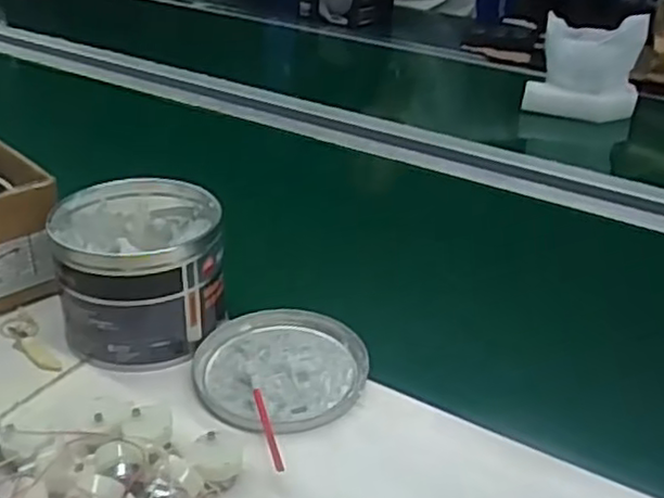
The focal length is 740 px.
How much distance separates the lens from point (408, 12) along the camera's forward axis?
165.6cm

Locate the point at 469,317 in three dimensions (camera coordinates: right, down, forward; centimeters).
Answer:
(28.5, 14.2, 151.8)

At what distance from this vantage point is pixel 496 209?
4.656ft

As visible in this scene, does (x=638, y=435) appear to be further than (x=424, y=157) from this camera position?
Yes

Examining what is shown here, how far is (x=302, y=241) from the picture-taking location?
179.4cm

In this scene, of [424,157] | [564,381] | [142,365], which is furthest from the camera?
[564,381]

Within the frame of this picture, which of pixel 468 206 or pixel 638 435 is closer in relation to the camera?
pixel 638 435

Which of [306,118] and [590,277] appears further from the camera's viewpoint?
[590,277]

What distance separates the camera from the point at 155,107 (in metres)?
1.830

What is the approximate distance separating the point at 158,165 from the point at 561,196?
4.069 feet

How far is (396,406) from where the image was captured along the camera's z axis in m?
0.523

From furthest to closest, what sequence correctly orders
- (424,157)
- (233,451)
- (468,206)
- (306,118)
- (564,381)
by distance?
(468,206)
(564,381)
(306,118)
(424,157)
(233,451)

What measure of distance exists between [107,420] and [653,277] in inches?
33.60

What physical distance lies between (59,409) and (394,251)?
119.0 centimetres

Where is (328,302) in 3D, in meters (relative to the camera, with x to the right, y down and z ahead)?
(-0.009, 0.129, 1.784)

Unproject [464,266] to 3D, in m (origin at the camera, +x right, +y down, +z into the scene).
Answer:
(0.274, 0.036, 1.507)

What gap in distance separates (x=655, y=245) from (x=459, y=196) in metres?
0.484

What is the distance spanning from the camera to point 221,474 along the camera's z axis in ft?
1.493

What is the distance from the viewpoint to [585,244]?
4.049 ft

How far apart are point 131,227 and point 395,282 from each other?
1.064 metres

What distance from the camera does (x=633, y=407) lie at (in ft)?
3.778

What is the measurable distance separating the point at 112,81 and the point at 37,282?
598 millimetres

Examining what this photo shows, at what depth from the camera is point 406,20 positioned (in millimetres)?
1658
